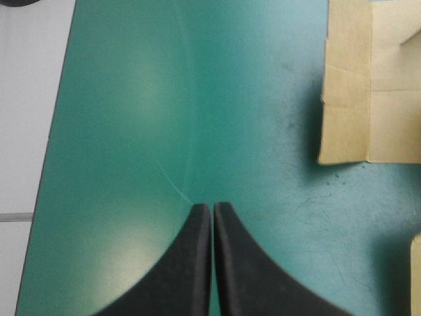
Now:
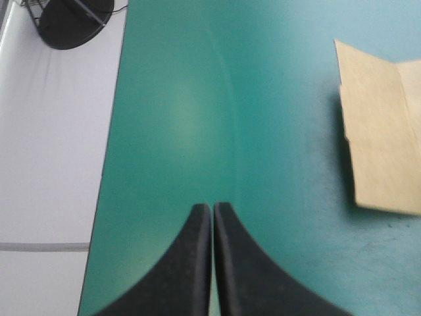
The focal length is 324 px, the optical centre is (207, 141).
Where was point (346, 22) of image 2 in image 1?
out of view
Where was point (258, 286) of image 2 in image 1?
on the gripper
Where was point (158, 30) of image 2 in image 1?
out of view
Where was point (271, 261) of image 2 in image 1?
on the gripper
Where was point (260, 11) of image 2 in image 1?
out of view
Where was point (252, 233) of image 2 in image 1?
[205, 190]
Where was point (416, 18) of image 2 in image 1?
out of view
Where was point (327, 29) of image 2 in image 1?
out of view
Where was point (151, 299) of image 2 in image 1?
on the gripper
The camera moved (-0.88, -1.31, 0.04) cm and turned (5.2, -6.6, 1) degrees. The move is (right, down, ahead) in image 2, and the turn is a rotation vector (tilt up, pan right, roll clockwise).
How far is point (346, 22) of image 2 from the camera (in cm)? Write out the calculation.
Match in image 1: out of view, so can't triangulate
Depth ~ 43.5 cm
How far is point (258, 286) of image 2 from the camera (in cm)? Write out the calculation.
Match in image 1: it moves with the camera, so can't triangulate
Depth ~ 6.8 cm
